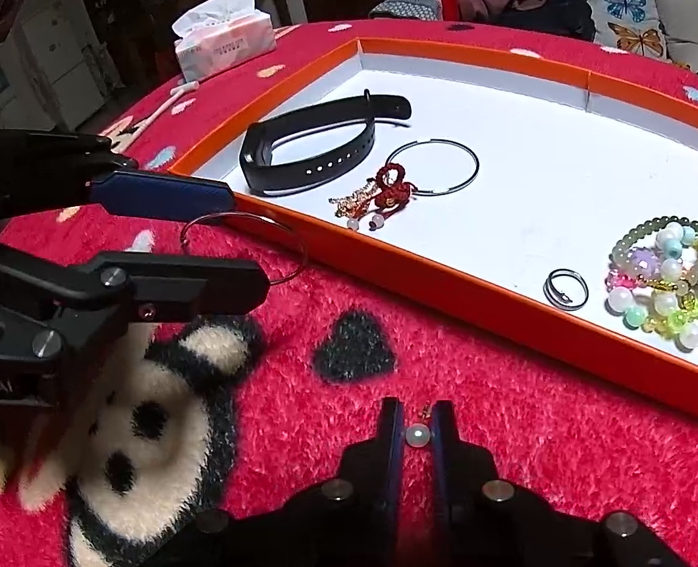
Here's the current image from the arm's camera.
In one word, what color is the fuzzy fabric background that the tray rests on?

Red

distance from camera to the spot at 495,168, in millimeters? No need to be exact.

Approximately 195 millimetres

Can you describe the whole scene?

Two black grippers are working over a fuzzy, cartoon-patterned cover, one holding a thin metal hoop and the other a small item with a white bead. Beside them is a shallow orange-edged tray with a white inside, holding a black wristband, metal rings and colorful beaded bracelets. A box of tissues sits toward the back.

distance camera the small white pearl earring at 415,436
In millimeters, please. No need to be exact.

Approximately 122 millimetres

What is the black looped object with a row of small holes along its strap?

It is a black wristband that looks like a fitness tracker.

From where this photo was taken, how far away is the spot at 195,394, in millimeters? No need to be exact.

Approximately 151 millimetres

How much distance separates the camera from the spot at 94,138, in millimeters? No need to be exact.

Approximately 146 millimetres

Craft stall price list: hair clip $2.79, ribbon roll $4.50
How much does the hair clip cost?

The hair clip costs $2.79.

